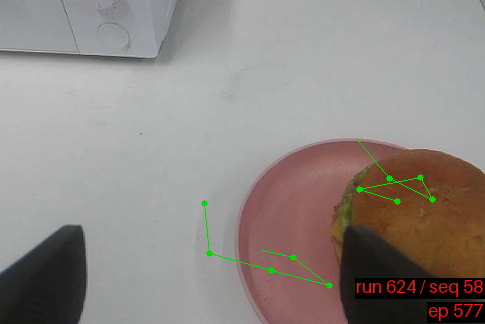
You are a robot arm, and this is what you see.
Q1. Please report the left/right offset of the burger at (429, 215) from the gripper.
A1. Right by 0.131 meters

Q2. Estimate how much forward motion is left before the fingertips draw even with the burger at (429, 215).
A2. 0.136 meters

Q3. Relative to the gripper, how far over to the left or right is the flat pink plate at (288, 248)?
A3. Right by 0.062 meters

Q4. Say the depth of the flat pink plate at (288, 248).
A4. 0.365 meters

